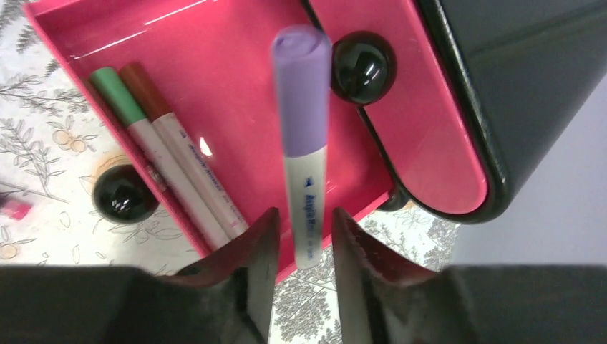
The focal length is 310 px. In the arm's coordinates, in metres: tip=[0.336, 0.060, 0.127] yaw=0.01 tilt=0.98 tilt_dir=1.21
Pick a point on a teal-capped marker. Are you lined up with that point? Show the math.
Teal-capped marker: at (106, 82)
Spot straight below the gripper: (234, 198)
Gap right in the picture ≈ -0.086 m
Gap up in the picture ≈ 0.067 m
Picture right, in the arm's axes = (cos(yaw), sin(yaw)) = (cos(0.01), sin(0.01)) = (1.000, 0.010)
Picture up, in the arm's axes = (-sin(yaw), cos(yaw)) = (-0.010, 1.000)
Move = gap right * picture right + gap up * picture up = -0.086 * (1.000, 0.010) + 0.067 * (-0.010, 1.000) = (-0.087, 0.066) m
Goal = tip + move = (0.336, 0.060) + (-0.087, 0.066) = (0.249, 0.126) m
Length of the move = sqrt((-0.087)^2 + 0.066^2) = 0.109 m
Lined up (within 0.02 m)? 0.109 >= 0.02, so no
